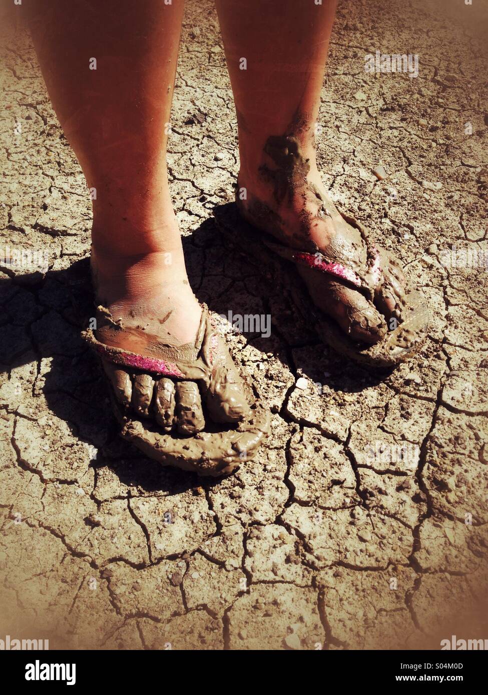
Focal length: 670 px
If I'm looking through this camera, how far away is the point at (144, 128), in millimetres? 464
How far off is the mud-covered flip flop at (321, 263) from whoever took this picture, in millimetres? 553
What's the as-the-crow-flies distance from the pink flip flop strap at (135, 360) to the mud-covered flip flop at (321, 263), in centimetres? 17.2
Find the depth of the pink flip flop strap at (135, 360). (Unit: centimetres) 51.2
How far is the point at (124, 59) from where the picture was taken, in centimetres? 43.8
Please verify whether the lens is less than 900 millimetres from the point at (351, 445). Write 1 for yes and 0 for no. 1
